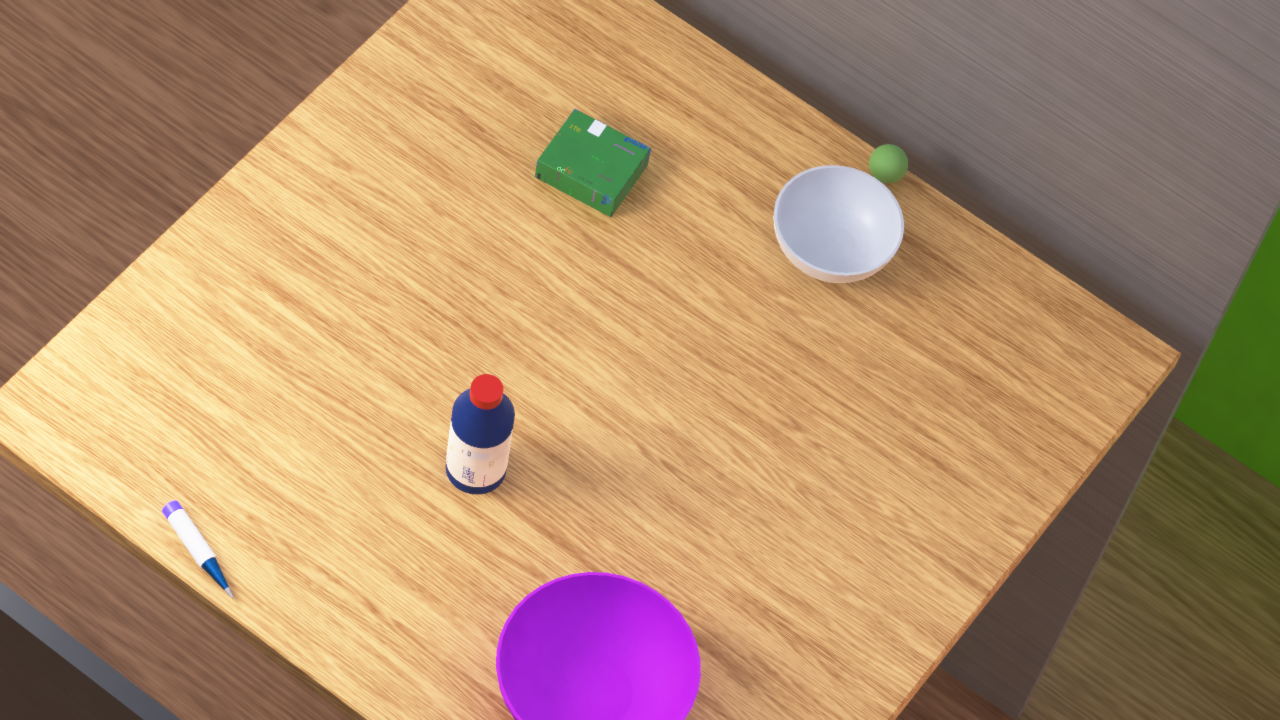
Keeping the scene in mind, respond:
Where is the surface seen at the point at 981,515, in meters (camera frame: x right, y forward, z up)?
(0.328, 3.065, -0.149)

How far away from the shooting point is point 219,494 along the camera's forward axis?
2.986 metres

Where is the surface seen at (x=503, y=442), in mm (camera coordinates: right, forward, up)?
(-126, 2947, -76)

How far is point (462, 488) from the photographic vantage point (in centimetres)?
301.1

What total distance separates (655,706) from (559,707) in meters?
0.087

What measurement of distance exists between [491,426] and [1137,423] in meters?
0.825

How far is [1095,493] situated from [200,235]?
41.80 inches

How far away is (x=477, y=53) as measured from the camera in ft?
10.764

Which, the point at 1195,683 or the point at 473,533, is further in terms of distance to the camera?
the point at 1195,683

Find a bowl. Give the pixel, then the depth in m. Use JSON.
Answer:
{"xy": [838, 223], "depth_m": 3.216}

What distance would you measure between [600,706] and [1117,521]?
881mm

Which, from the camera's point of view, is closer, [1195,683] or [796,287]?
[796,287]

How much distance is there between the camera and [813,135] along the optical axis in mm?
3275

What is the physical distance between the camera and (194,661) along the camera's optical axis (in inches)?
154.77

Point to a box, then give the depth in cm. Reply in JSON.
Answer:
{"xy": [592, 162], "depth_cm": 318.8}

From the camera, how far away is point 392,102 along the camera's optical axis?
323.7 centimetres

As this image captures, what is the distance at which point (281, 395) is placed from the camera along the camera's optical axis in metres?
3.048

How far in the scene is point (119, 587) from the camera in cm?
397.2
